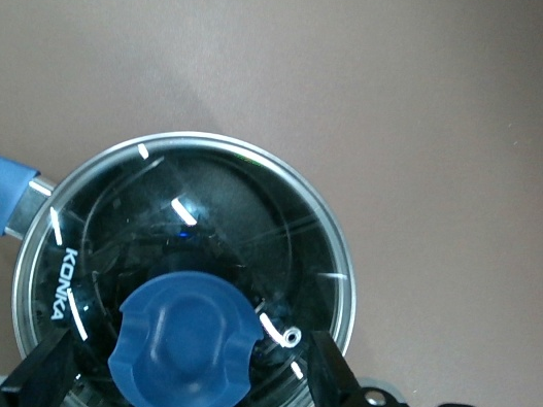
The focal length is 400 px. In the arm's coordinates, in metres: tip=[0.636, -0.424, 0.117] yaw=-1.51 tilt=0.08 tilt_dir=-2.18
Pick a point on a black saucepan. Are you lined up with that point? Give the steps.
Black saucepan: at (182, 274)
Going straight down, the gripper lands at: (192, 337)
Gap right in the picture: about -0.003 m
Gap up in the picture: about 0.025 m
Picture right, in the arm's axes = (cos(yaw), sin(yaw)) = (cos(-1.51), sin(-1.51)) = (0.061, -0.998)
Picture up, in the arm's axes = (-sin(yaw), cos(yaw)) = (0.998, 0.061)
Move = gap right * picture right + gap up * picture up = -0.003 * (0.061, -0.998) + 0.025 * (0.998, 0.061) = (0.025, 0.005) m
Target = tip + move = (0.636, -0.424) + (0.025, 0.005) = (0.661, -0.419) m
Distance to move = sqrt(0.025^2 + 0.005^2) = 0.025 m
Lined up (within 0.02 m)? 0.025 >= 0.02, so no
